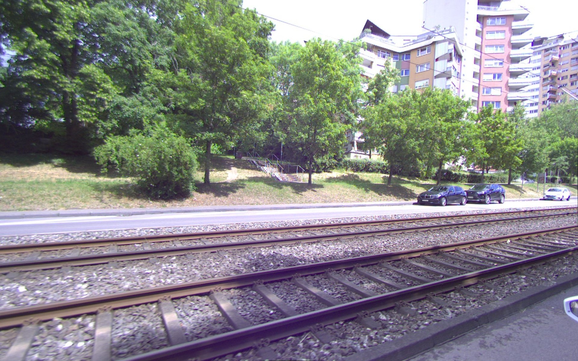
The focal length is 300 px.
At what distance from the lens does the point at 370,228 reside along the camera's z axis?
28.3 feet

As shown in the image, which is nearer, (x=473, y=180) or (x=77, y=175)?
(x=77, y=175)

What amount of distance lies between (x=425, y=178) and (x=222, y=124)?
29.9m

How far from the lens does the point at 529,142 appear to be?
39164mm

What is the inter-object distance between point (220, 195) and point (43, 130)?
18.9 m

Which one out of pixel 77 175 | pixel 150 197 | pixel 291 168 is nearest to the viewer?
pixel 150 197

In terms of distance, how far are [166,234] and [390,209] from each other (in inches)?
456

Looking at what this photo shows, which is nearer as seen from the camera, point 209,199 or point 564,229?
point 564,229

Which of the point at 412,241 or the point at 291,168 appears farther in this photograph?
the point at 291,168

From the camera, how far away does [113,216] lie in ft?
35.4

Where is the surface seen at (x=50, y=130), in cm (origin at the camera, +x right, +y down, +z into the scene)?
(-2115, -442, 2602)

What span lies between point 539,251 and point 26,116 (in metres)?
30.4

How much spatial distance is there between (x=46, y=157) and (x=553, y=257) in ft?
88.9

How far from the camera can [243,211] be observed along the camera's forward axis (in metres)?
13.6

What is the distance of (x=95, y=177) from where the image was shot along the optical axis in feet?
61.1

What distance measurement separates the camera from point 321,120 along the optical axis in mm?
22497

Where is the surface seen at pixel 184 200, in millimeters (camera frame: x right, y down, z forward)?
(-5472, 893, 15249)

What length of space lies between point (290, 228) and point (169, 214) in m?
5.43

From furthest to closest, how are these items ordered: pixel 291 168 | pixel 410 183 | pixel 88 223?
pixel 291 168, pixel 410 183, pixel 88 223

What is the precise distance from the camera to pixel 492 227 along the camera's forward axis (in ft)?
33.9

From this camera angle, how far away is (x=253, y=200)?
1708cm

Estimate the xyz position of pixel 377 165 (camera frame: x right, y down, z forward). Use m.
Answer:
(10.14, -1.89, 34.83)

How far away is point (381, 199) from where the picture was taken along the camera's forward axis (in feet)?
72.0
